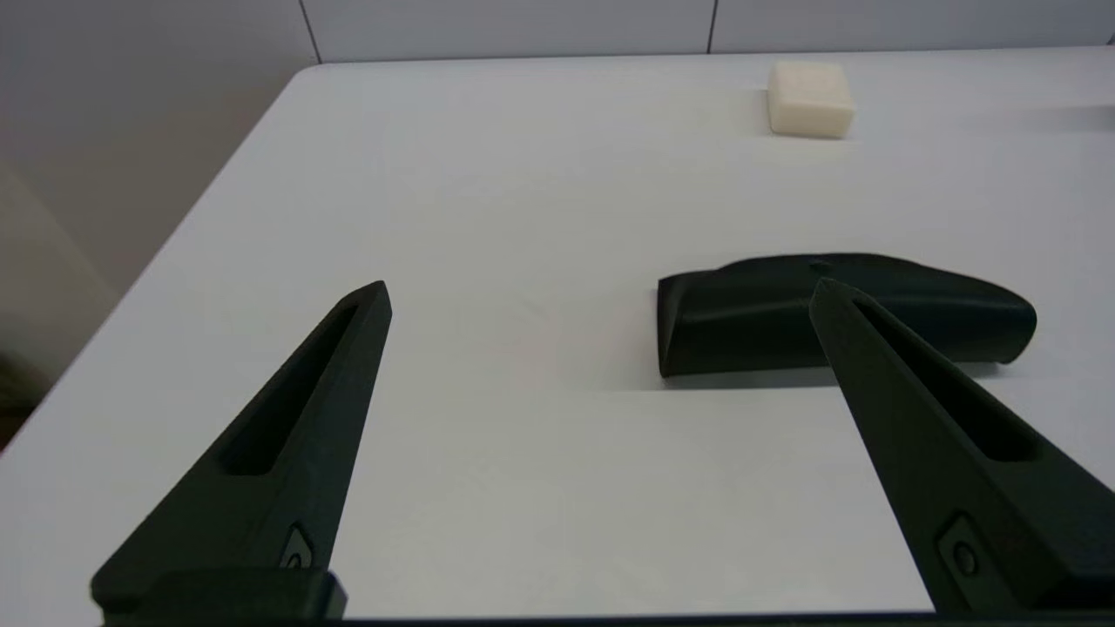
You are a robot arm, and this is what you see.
Give the 3D distance separating the white block at [811, 97] and the case at [783, 314]. In mm, please.
260 millimeters
How wide do my fingers need to spread to hold the white block at [811, 97]? In mm, please.
65 millimeters
What is the depth value of the case at [783, 314]? In mm, please.
273 millimeters
What is the distance between the camera and the white block at [811, 97]? In mm, please.
443 millimeters
